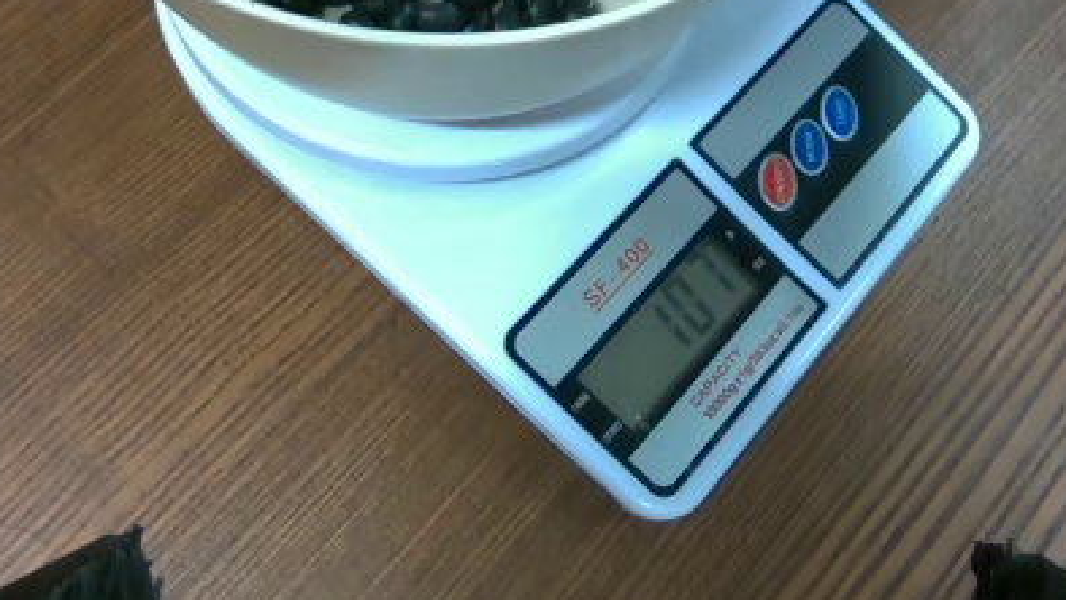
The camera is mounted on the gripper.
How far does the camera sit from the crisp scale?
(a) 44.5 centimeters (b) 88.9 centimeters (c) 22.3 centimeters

c

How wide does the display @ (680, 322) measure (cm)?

2.0 centimeters.

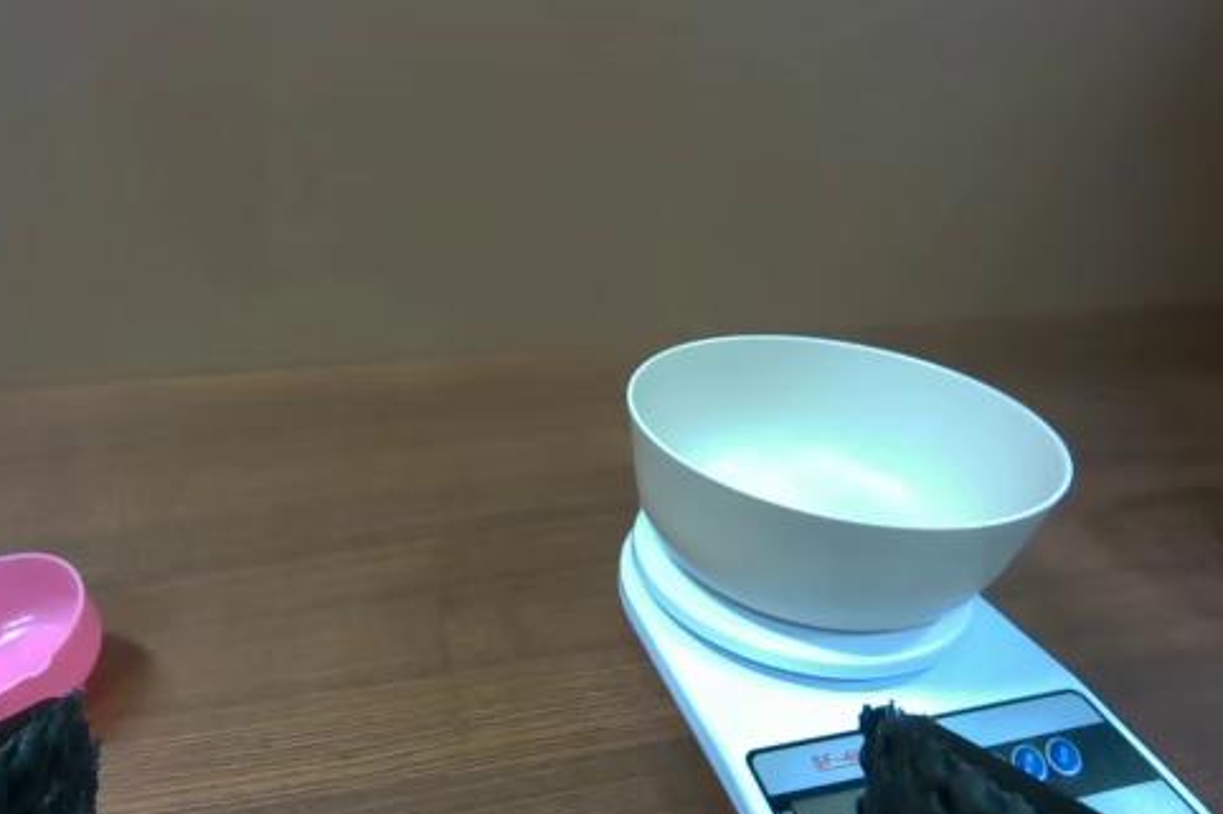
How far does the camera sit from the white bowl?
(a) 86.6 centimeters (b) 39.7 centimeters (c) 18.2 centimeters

b

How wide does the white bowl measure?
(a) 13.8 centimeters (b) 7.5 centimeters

a

